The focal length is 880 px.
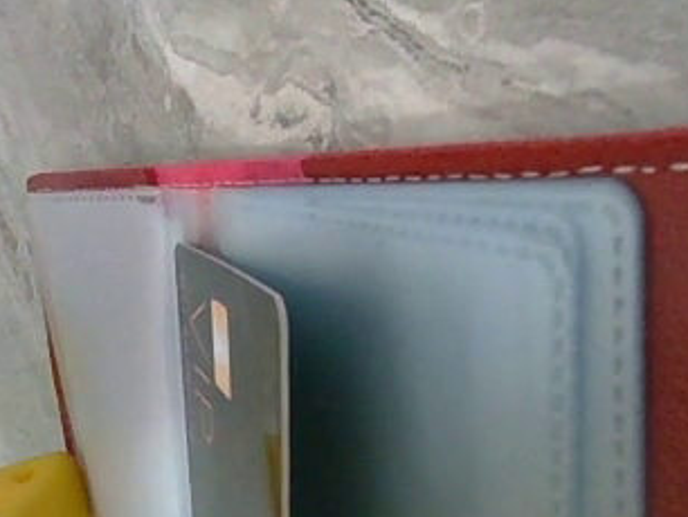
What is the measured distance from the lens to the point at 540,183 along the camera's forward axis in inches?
2.78

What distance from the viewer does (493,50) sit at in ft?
0.267

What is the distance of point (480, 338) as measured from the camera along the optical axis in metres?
0.077

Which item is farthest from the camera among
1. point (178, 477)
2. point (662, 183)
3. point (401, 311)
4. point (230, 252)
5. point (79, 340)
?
point (79, 340)

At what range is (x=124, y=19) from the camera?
0.150m

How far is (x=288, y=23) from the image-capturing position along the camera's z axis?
0.108 meters

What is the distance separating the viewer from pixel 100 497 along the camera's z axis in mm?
167

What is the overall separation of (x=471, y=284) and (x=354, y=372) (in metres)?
0.021

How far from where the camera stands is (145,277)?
13.8 cm

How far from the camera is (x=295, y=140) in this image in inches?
4.30

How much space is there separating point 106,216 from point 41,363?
75mm

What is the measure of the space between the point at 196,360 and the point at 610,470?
0.068 metres

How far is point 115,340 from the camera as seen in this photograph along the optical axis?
6.01 inches

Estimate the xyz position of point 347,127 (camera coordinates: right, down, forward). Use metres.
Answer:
(0.000, -0.015, 0.100)

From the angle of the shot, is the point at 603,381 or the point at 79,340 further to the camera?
the point at 79,340

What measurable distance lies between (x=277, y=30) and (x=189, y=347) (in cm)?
4.5

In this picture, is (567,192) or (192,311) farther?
(192,311)

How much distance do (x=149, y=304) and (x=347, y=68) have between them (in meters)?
0.057

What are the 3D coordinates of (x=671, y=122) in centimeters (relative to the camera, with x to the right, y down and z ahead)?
(2.4, -1.0, 6.7)

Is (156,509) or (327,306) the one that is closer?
(327,306)

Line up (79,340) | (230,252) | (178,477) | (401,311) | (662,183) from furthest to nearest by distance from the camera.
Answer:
(79,340) > (178,477) > (230,252) > (401,311) > (662,183)

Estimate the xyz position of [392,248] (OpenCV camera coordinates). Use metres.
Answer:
(0.004, -0.001, 0.085)
